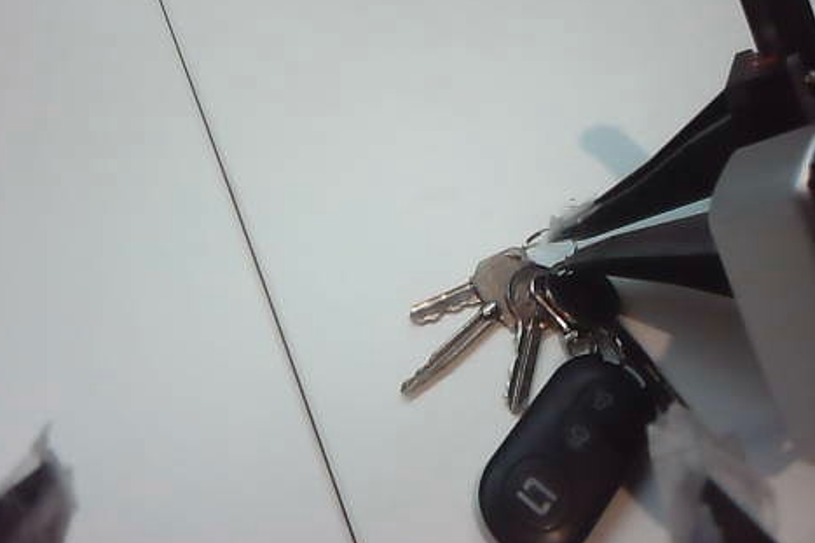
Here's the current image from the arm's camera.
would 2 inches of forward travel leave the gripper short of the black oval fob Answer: Yes.
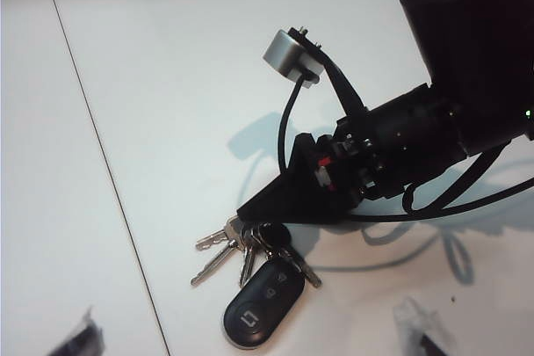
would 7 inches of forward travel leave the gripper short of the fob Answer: No.
